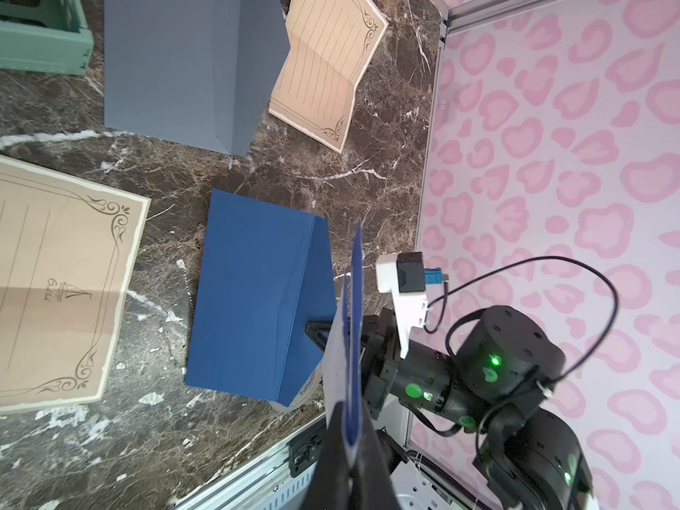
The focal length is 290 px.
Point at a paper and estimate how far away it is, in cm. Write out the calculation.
Location: (47, 230)
Edges: (51, 171), (51, 404)
Apparent span = 404 - 171 = 233 px
Actual span ≈ 18.7 cm
Depth = focal length · actual span / apparent span = 290 · 18.7 / 233 = 23.3 cm
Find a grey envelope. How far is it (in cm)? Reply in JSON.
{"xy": [195, 55], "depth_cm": 28.0}
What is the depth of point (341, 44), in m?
0.386
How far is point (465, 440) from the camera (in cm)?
71.0
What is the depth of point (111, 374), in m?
0.287
